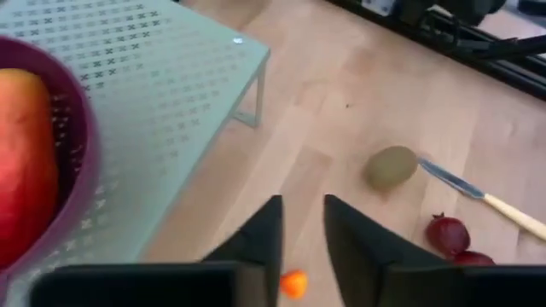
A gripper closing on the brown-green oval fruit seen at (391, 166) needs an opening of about 49 mm.
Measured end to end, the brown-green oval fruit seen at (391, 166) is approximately 71 mm.
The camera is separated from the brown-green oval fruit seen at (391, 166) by 357 mm.
